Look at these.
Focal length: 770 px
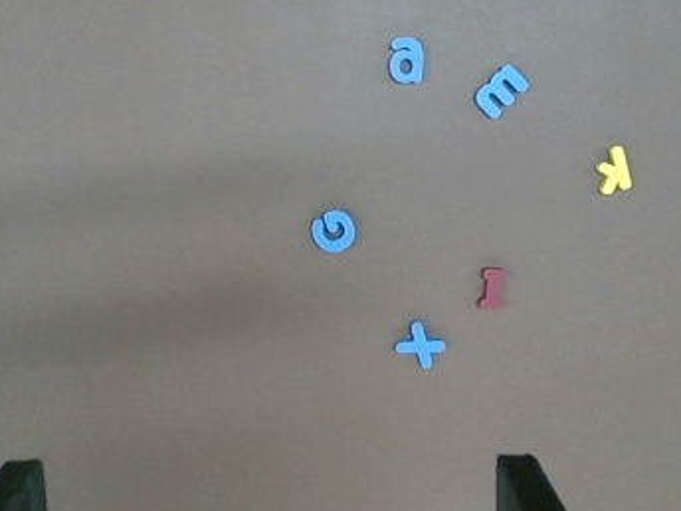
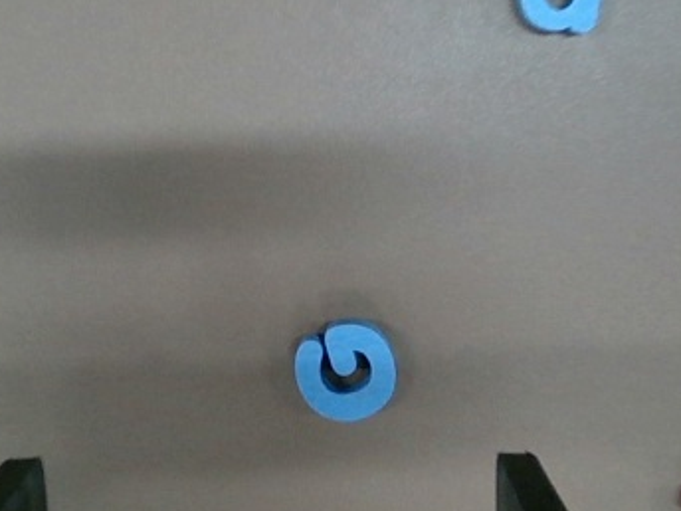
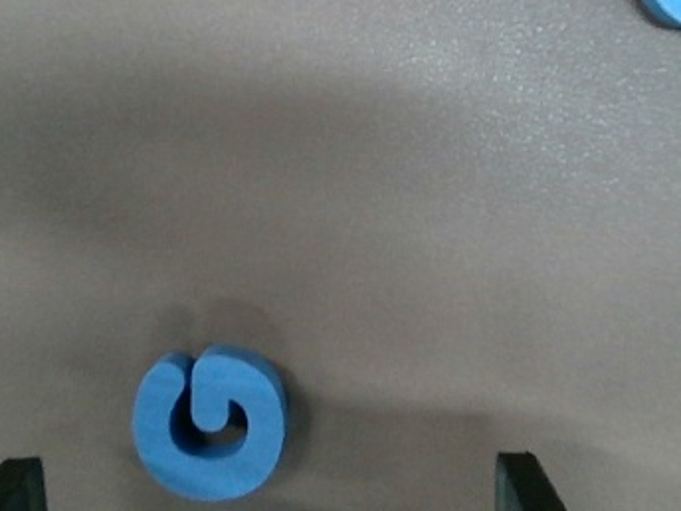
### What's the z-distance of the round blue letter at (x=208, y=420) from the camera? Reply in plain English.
About 15.8 centimeters.

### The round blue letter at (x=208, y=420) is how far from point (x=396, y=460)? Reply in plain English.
Around 4.1 centimeters.

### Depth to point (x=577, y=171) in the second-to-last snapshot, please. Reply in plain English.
Estimated at 23.8 centimeters.

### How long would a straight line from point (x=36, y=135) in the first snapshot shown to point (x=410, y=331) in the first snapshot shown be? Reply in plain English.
About 32.2 centimeters apart.

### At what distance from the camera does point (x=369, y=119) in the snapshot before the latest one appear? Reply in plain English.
Looks like 23.5 centimeters.

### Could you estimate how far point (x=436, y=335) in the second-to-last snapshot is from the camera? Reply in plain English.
24.8 centimeters.

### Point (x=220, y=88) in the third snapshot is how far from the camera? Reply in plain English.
The depth is 15.1 centimeters.

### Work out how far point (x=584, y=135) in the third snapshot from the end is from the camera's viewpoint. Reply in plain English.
Somewhere near 57.0 centimeters.

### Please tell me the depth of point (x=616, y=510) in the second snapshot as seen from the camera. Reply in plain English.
Depth: 26.0 centimeters.

